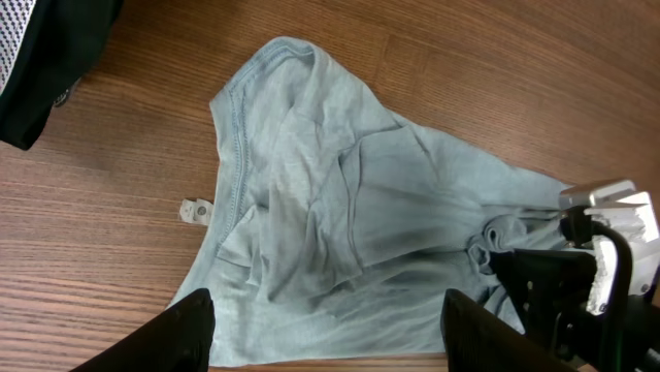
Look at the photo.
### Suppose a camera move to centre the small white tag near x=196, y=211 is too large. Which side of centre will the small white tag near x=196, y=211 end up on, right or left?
Right.

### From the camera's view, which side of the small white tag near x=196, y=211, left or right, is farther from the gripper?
Left.

